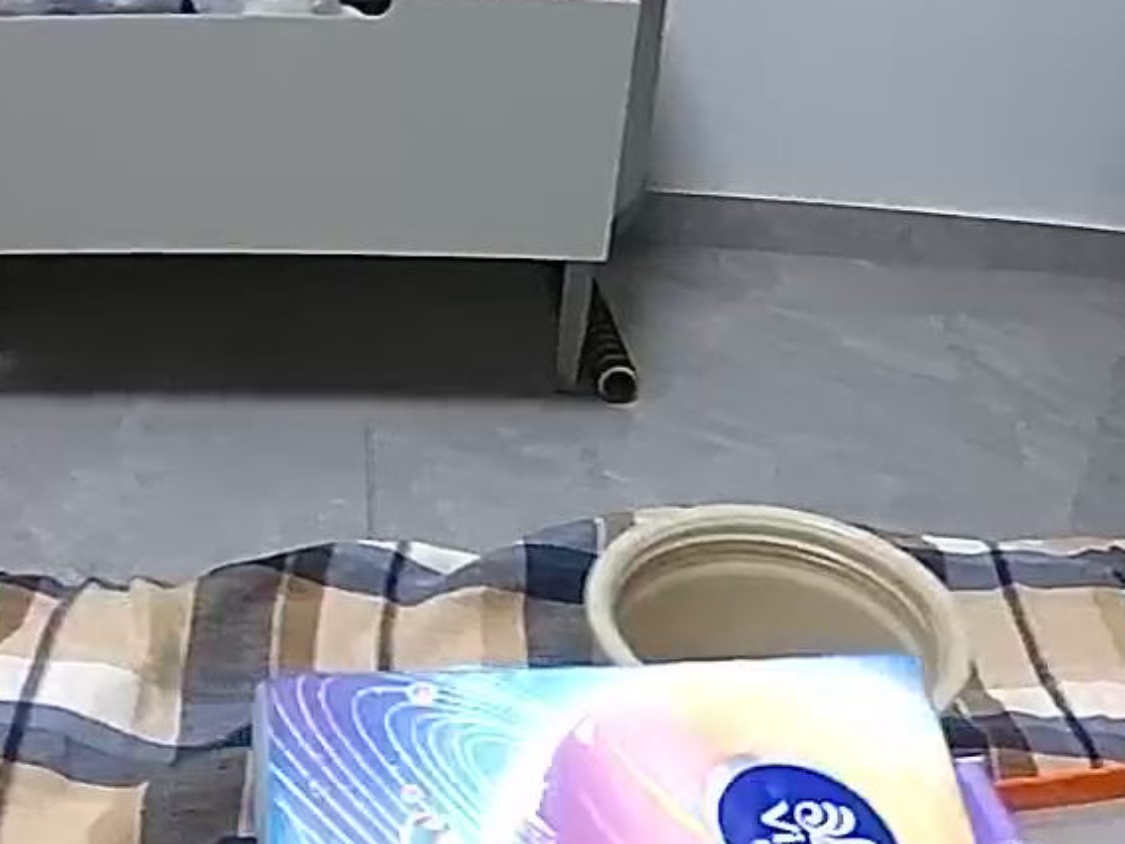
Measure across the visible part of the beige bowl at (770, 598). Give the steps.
Physical span ~ 9.0 cm
Edges: (589, 569), (962, 624)
Apparent span = sqrt((962 - 589)**2 + (624 - 569)**2) = 377 px
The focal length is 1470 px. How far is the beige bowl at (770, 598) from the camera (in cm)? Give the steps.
Distance from the camera = focal length * physical span / apparent span = 1470 * 9.0 / 377 = 35.1 cm
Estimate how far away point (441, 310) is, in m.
1.566
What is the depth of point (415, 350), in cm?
149.4
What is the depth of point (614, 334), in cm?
151.6
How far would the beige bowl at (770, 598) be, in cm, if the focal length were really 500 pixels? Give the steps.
Distance from the camera = focal length * physical span / apparent span = 500 * 9.0 / 377 = 11.9 cm
